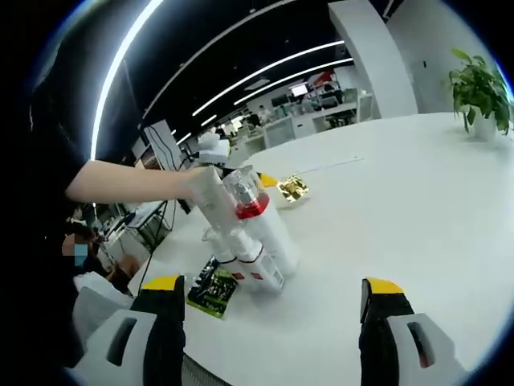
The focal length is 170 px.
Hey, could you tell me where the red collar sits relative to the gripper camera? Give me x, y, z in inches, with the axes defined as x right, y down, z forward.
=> (-0.6, 0.4, 7.4)
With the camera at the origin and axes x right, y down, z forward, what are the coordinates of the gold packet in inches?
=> (2.3, -1.0, 15.8)
